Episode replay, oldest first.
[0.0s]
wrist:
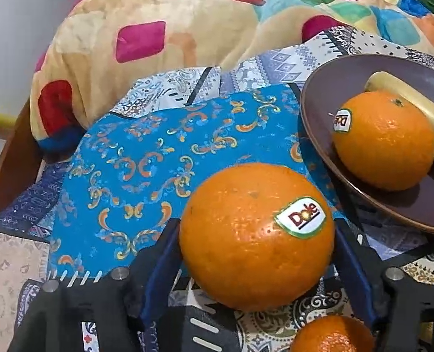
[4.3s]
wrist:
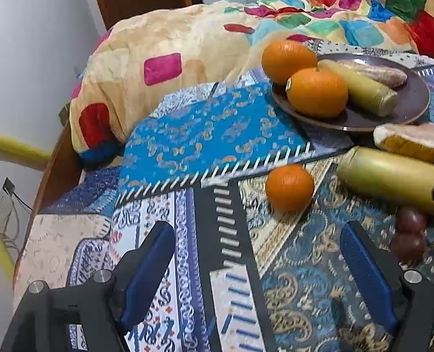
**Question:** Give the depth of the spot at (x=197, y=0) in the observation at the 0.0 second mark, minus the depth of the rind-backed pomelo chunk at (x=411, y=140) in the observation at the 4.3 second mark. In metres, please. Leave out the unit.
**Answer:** 0.260

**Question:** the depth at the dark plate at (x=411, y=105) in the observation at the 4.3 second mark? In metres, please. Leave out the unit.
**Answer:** 0.213

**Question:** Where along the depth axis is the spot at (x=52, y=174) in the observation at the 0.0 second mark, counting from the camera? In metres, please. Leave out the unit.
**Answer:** 0.419

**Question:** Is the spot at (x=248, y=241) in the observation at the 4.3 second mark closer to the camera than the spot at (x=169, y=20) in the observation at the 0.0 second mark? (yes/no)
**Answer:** Yes.

